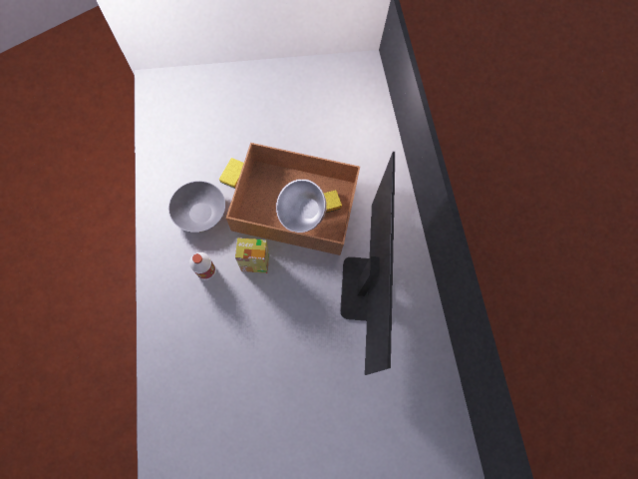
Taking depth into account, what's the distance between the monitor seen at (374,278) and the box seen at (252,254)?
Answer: 0.39 meters
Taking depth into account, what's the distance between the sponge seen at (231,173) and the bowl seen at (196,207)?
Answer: 0.18 meters
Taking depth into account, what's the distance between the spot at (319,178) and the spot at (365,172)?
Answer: 0.18 meters
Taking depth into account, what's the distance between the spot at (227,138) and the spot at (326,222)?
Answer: 0.51 meters
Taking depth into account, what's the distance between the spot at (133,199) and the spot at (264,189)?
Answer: 1.24 meters
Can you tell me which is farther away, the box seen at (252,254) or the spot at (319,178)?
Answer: The spot at (319,178)
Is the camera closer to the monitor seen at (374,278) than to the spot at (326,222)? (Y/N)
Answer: Y
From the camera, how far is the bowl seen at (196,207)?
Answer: 1.55 meters
